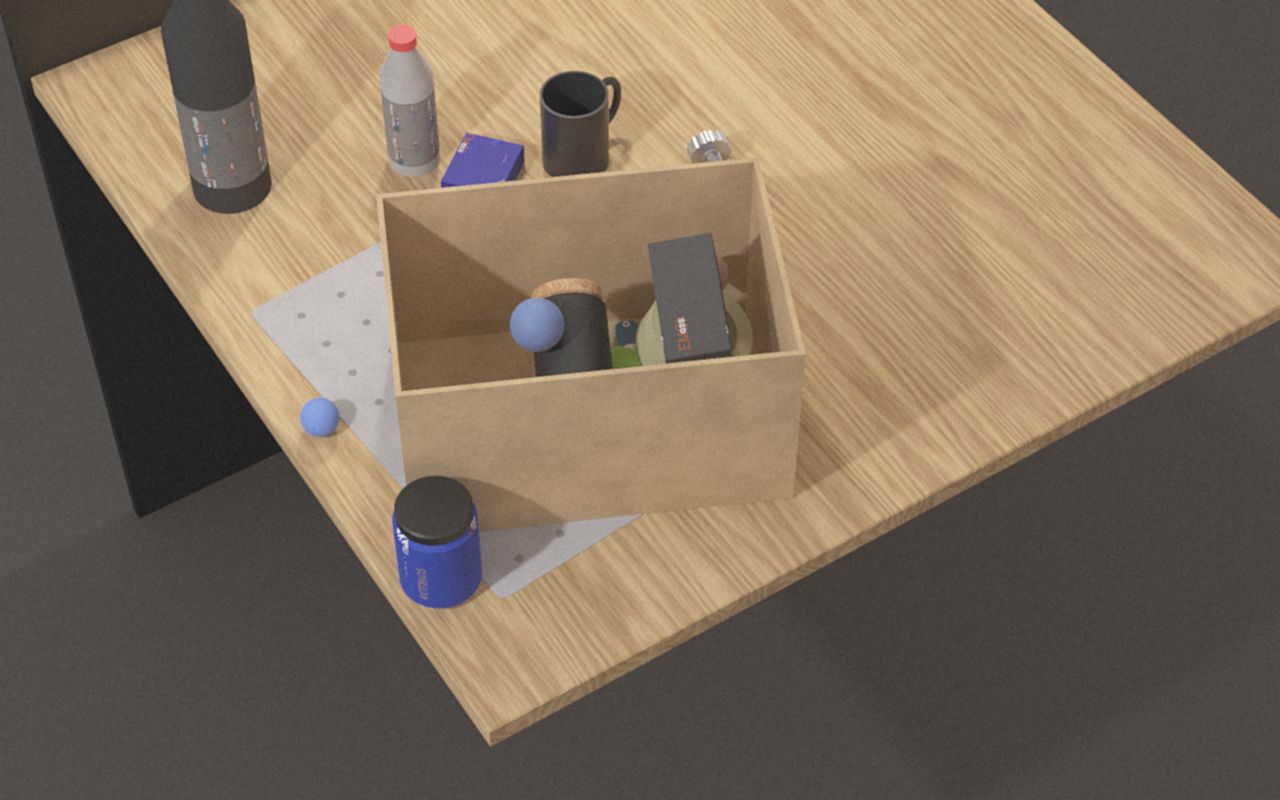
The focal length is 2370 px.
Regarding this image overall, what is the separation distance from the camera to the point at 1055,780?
3.134 meters

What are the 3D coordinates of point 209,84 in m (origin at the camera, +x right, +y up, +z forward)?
(-0.448, 0.328, 2.464)

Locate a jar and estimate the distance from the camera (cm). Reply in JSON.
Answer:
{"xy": [437, 542], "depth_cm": 219.3}

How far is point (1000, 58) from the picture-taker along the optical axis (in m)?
2.778

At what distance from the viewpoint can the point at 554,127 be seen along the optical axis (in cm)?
258.6

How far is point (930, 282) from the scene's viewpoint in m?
2.551

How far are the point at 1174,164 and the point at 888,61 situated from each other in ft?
1.161

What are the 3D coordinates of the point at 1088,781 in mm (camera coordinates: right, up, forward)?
(593, -505, 3133)

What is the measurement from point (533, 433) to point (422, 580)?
0.175 m

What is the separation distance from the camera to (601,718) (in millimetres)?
3193

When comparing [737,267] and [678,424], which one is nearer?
[678,424]

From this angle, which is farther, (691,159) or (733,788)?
(733,788)

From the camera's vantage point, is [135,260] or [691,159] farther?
[135,260]

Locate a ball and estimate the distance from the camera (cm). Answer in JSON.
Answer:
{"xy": [537, 324], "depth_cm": 226.3}

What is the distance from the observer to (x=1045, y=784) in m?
3.130

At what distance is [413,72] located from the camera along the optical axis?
2.544 meters

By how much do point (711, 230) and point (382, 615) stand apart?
108.5cm

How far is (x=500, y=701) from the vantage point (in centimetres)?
221.3

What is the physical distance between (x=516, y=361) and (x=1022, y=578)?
1.135 m
